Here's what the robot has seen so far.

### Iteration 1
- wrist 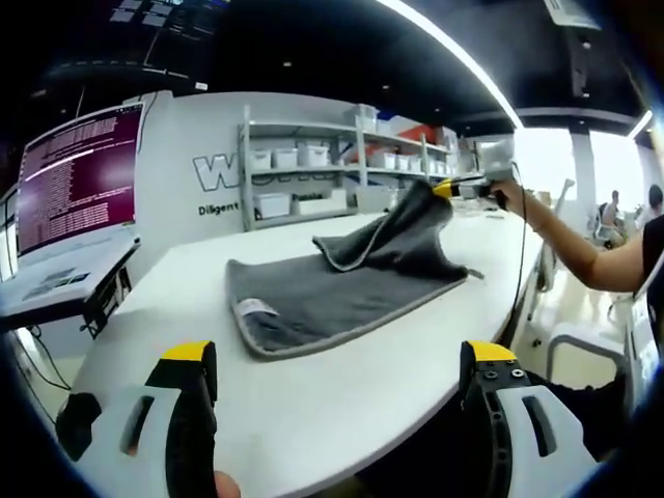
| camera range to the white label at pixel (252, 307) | 25.0 centimetres. |
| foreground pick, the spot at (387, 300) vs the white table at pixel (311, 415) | The white table at pixel (311, 415). |
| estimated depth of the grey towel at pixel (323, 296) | 31.3 centimetres. |

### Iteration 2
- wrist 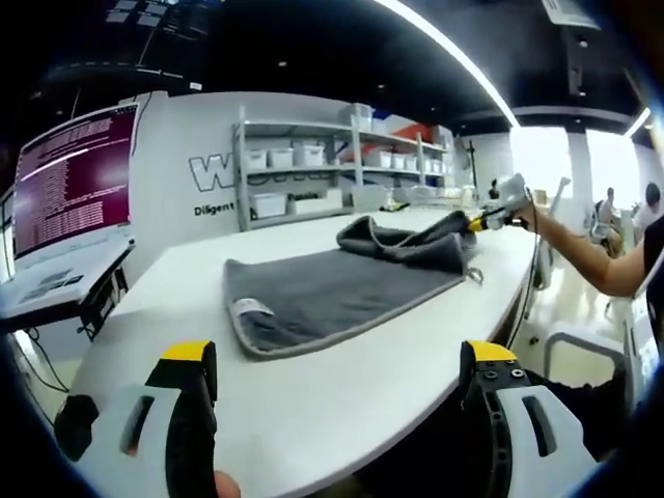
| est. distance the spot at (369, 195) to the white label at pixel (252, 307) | 260.4 centimetres. |
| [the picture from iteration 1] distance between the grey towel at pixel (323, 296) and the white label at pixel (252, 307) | 10.5 centimetres. |

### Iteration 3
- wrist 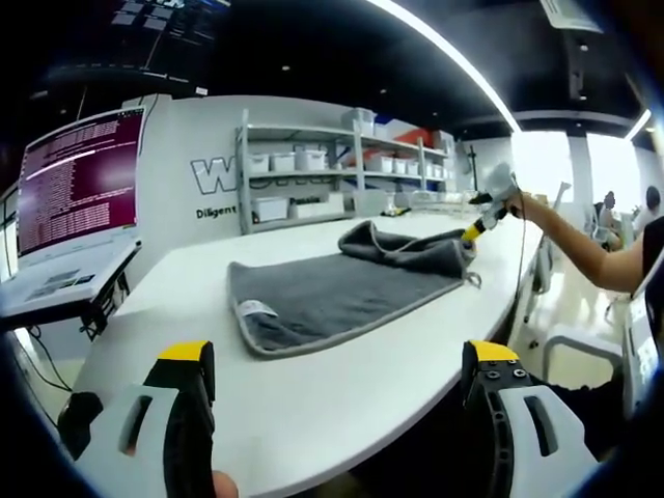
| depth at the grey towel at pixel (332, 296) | 32.7 centimetres. |
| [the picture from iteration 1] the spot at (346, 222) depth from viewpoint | 119.2 centimetres. |
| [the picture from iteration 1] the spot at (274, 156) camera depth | 235.4 centimetres. |
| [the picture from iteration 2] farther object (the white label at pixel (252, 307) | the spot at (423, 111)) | The spot at (423, 111). |
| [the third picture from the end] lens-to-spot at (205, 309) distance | 29.2 centimetres. |
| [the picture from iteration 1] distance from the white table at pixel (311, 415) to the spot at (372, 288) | 22.1 centimetres. |
